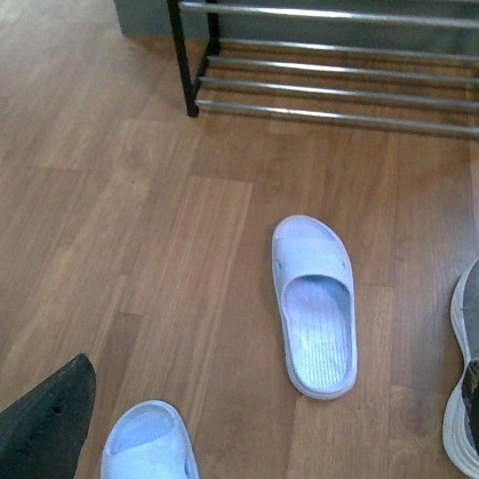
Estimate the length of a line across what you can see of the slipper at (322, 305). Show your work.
Real span ≈ 9.2 cm
Edge pixels: (280, 311), (354, 301)
Span in the image = sqrt((354 - 280)^2 + (311 - 301)^2) = 75 px
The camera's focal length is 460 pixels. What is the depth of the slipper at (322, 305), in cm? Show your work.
Distance from the camera = focal length * real span / span in the image = 460 * 9.2 / 75 = 56.4 cm
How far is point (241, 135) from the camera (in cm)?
73.2
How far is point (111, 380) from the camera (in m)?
0.56
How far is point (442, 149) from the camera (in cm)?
71.1
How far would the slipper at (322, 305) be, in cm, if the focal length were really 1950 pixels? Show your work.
Distance from the camera = focal length * real span / span in the image = 1950 * 9.2 / 75 = 239.2 cm
